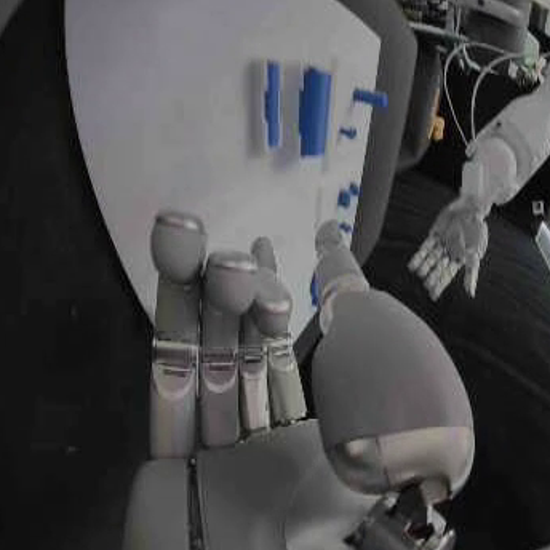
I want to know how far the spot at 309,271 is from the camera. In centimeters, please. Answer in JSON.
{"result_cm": 36.0}
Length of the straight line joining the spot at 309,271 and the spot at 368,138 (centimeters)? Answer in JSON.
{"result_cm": 24.2}
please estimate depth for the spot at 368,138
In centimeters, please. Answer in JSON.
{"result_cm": 36.8}
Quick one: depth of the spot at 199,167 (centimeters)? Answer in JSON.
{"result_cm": 14.4}
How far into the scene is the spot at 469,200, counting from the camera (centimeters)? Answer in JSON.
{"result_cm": 27.7}
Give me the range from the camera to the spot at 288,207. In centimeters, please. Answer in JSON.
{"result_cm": 24.6}
